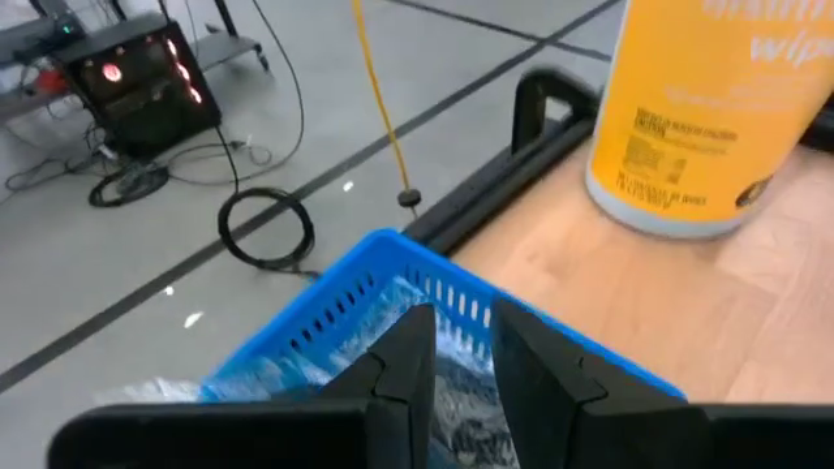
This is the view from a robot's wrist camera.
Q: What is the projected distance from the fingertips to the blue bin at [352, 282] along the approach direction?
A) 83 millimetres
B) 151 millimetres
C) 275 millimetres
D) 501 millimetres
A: A
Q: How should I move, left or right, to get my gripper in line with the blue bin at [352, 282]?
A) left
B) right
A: A
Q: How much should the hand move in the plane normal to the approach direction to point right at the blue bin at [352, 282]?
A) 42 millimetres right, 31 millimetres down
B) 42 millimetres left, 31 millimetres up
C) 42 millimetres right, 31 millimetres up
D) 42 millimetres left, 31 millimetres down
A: D
